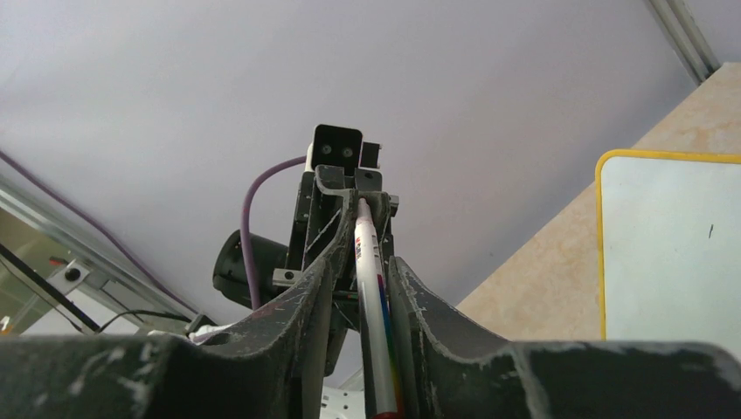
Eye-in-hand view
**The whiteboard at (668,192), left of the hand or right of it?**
right

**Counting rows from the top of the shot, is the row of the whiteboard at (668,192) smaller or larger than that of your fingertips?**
smaller

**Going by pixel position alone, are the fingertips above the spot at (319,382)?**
yes

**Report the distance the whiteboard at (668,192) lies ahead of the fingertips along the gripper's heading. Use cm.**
12 centimetres

